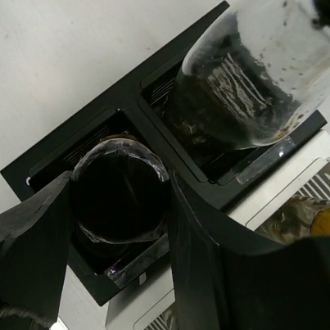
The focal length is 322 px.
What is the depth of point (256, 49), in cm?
10.3
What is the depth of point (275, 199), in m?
0.20
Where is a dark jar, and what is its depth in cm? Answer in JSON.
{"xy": [119, 203], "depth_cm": 13.2}
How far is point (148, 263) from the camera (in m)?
0.20
